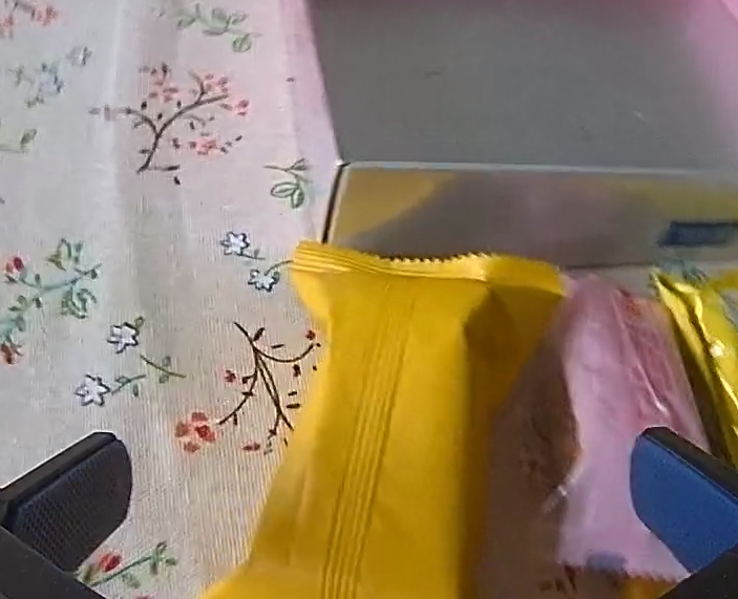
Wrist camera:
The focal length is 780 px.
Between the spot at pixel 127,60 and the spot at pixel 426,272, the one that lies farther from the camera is the spot at pixel 127,60.
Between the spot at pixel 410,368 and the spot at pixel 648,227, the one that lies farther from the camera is the spot at pixel 648,227.
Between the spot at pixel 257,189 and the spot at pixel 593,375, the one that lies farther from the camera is the spot at pixel 257,189.
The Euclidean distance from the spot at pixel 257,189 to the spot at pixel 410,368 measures 10.4 cm.
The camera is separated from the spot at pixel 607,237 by 23.5 cm.
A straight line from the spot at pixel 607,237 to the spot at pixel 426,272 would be 7.1 cm long.
